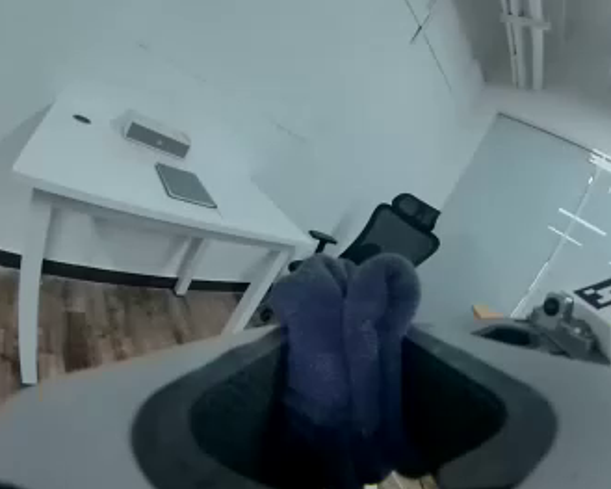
Operator: At what distance from the camera does the point at (413, 218) appear?
(A) 155 centimeters
(B) 317 centimeters
(C) 76 centimeters
(D) 650 centimeters
Robot: A
Operator: Is the camera closer to the cloth @ (344, 357) than to the point at (409, 97)?
(A) Yes
(B) No
Robot: A
Operator: Estimate the distance from the camera to the notebook @ (188, 185).
(A) 49 centimeters
(B) 31 centimeters
(C) 77 centimeters
(D) 20 centimeters
Robot: C
Operator: Give me the range from the camera to the point at (322, 237).
(A) 321 centimeters
(B) 663 centimeters
(C) 156 centimeters
Robot: C
